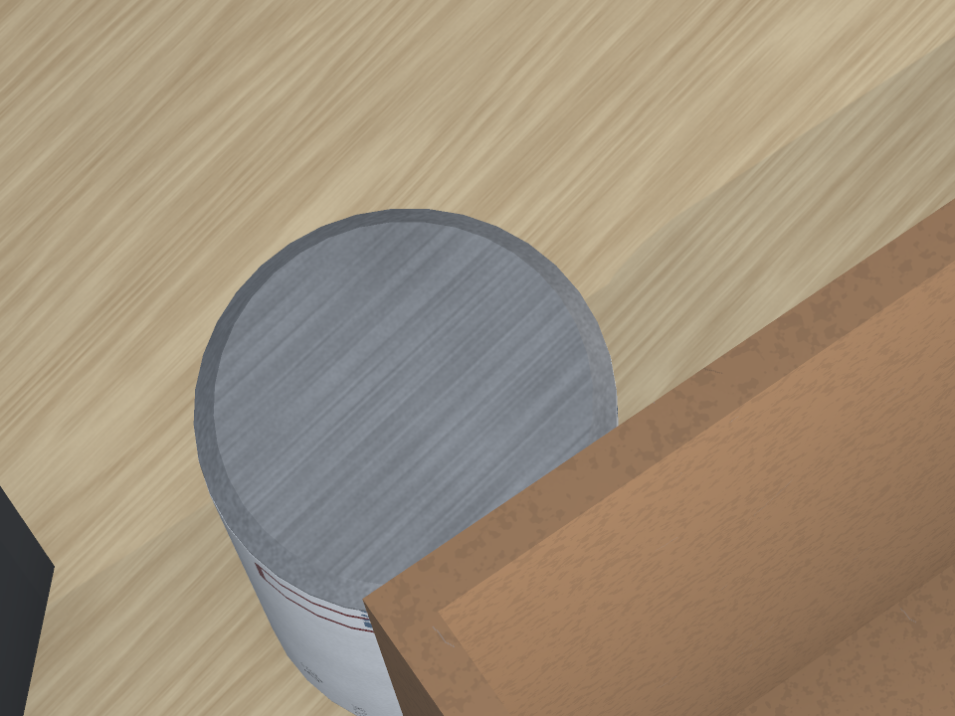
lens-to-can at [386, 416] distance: 23 inches.
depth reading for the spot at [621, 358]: 28 inches.
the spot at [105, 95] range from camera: 29 inches.
